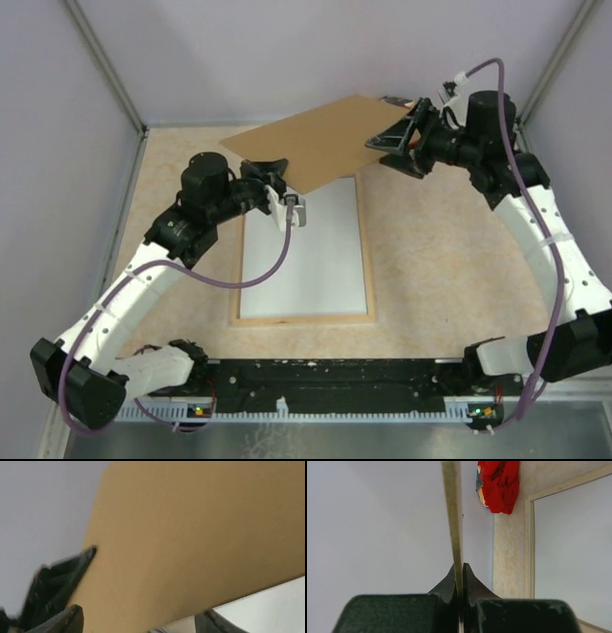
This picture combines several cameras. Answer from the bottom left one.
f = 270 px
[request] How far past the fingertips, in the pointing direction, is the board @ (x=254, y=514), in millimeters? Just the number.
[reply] 24
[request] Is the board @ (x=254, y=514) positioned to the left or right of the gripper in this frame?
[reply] right
